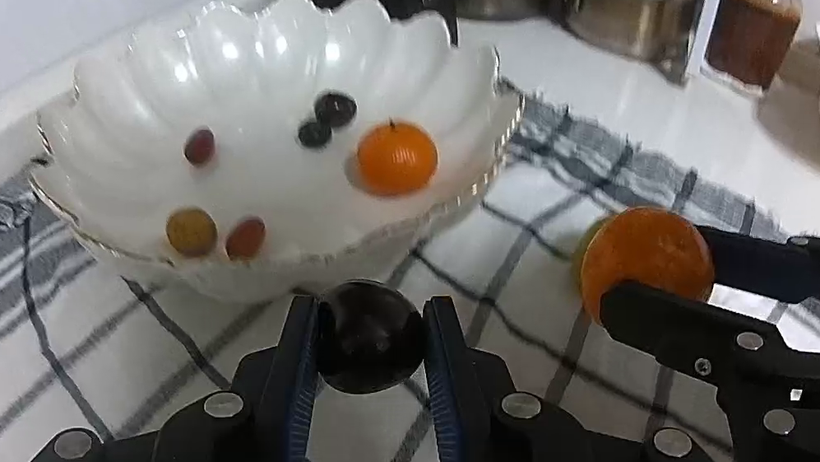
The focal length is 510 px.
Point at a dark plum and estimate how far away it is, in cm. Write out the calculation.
Pixel: (371, 335)
Opposite edges: (368, 394), (375, 282)
Span in pixels = sqrt((375 - 368)**2 + (394 - 282)**2) = 112 px
Physical span ~ 2.7 cm
Distance = focal length * physical span / span in pixels = 510 * 2.7 / 112 = 12.3 cm
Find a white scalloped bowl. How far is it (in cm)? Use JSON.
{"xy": [246, 59], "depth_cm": 38.0}
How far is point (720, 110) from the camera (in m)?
0.41
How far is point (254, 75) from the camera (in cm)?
38.2
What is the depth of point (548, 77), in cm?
43.5
